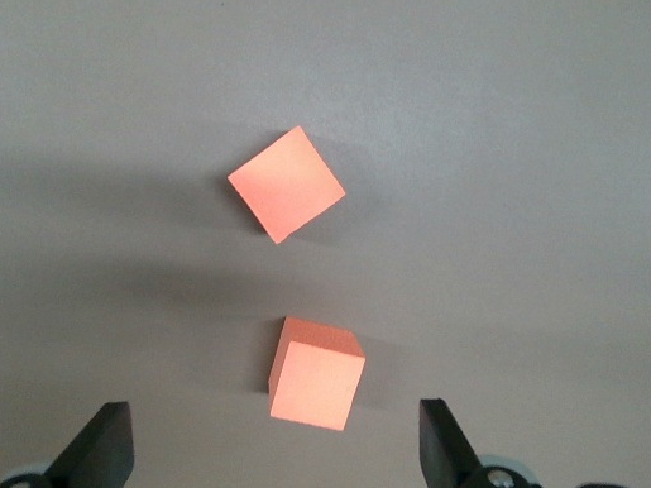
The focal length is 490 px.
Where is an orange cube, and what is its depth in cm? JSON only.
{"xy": [319, 363], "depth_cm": 36.5}
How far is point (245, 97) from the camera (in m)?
0.387
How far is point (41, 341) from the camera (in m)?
0.403
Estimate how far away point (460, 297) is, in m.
0.429
